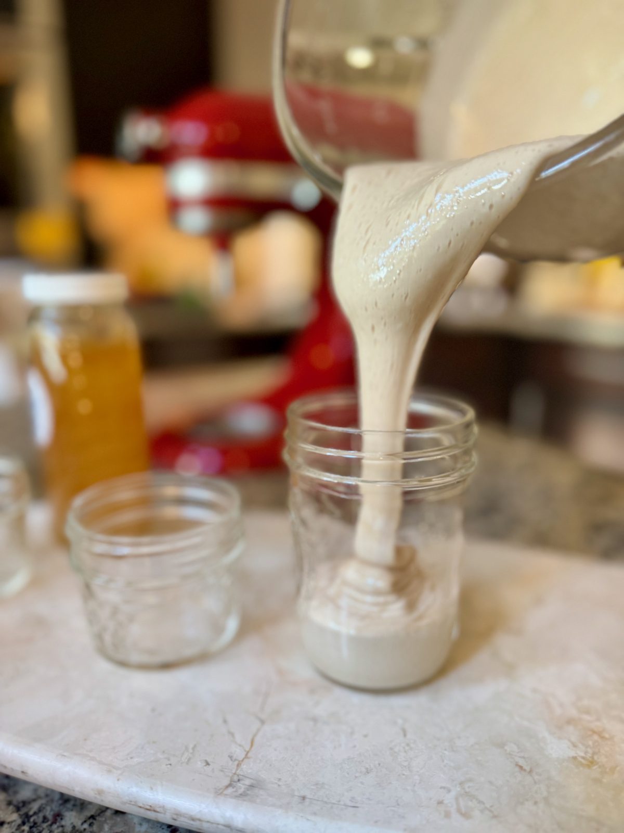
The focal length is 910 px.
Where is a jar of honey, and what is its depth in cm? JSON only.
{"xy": [83, 383], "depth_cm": 43.6}
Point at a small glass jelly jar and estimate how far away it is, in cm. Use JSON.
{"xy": [378, 537], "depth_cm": 34.8}
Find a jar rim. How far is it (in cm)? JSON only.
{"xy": [380, 449], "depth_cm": 35.4}
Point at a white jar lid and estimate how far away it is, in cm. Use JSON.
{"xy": [75, 288], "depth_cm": 42.0}
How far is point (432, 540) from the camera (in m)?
0.377
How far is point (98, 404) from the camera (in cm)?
44.1
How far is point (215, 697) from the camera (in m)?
0.340
